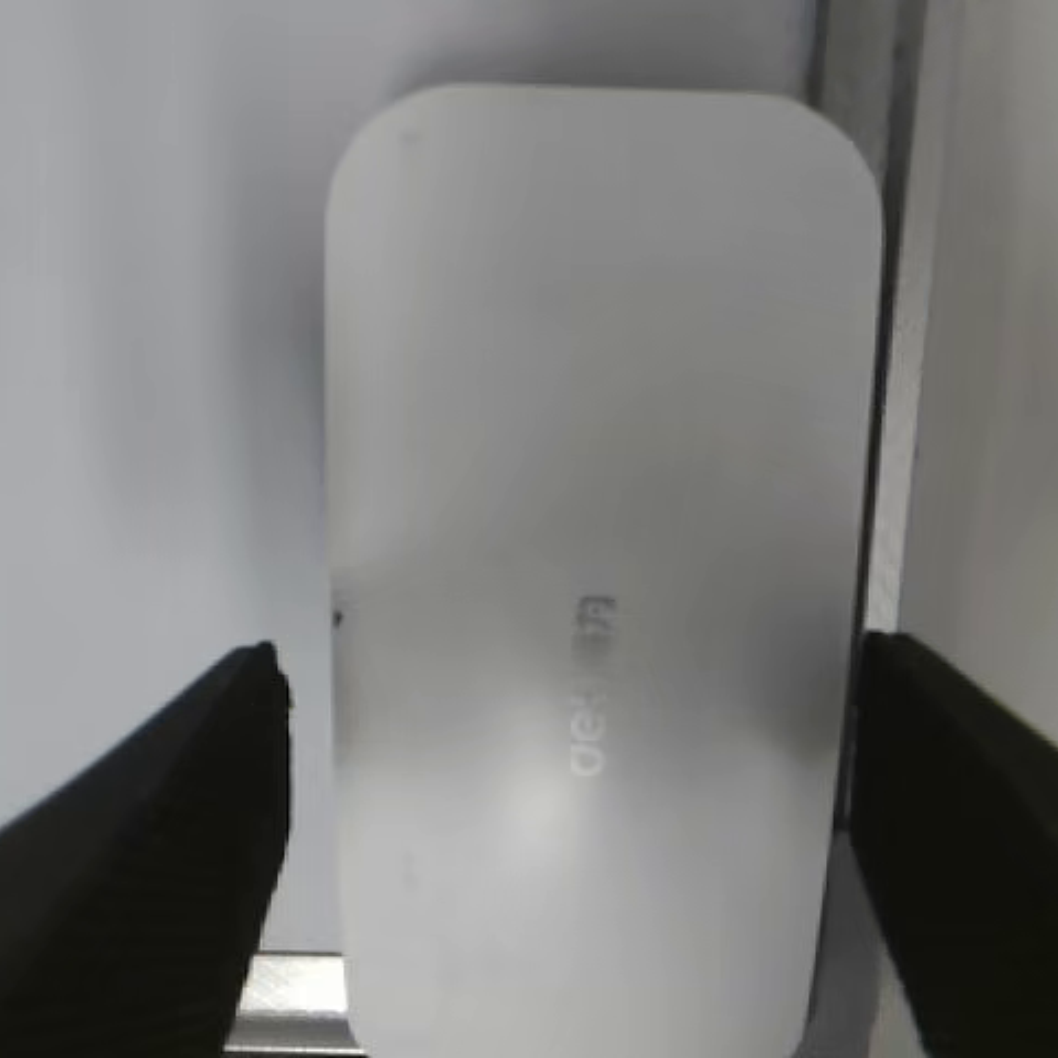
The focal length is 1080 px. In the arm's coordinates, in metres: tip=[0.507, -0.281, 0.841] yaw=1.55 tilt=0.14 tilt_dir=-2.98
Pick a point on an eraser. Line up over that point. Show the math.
Eraser: at (594, 439)
Spot straight below the gripper: (566, 668)
Offset right in the image ≈ 0.003 m
Offset up in the image ≈ 0.028 m
Image right, in the arm's axes = (cos(yaw), sin(yaw)) = (cos(1.55), sin(1.55)) = (0.021, 1.000)
Image up, in the arm's axes = (-sin(yaw), cos(yaw)) = (-1.000, 0.021)
Move = offset right × image right + offset up × image up = 0.003 × (0.021, 1.000) + 0.028 × (-1.000, 0.021) = (-0.028, 0.004) m
Target = tip + move = (0.507, -0.281) + (-0.028, 0.004) = (0.479, -0.277) m
Distance to move = √((-0.028)² + 0.004²) = 0.028 m
Lined up before moving (within 0.02 m)? 0.028 ≥ 0.02, so no
